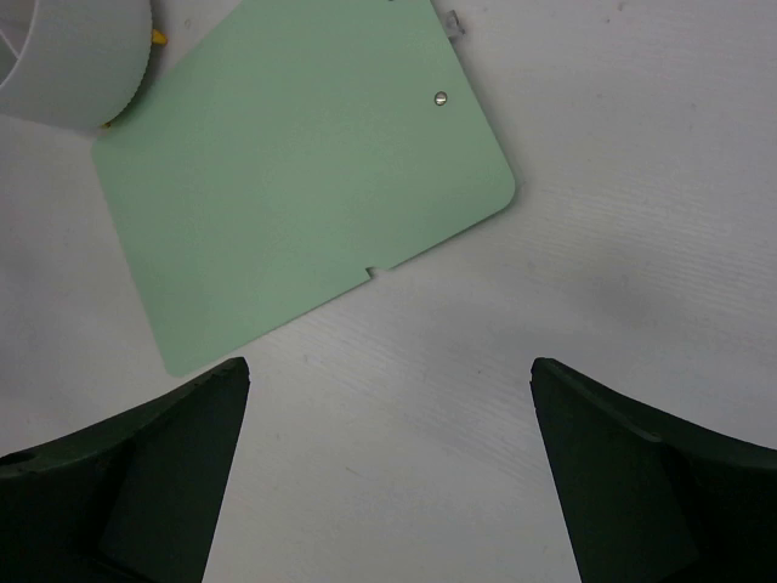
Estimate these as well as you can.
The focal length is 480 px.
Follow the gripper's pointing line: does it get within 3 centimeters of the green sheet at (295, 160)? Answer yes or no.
no
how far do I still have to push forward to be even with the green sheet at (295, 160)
20.2 centimeters
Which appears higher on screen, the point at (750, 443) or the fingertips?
the fingertips
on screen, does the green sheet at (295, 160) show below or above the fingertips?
above
